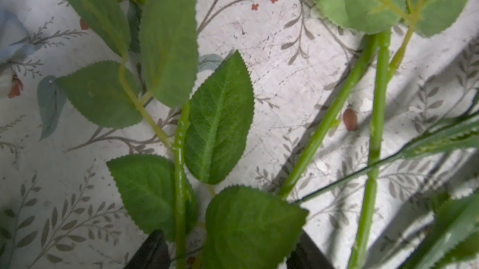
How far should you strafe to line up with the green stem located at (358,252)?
Compared with the fingertips, the green stem located at (358,252) sits off to the side by 6.1 centimeters right.
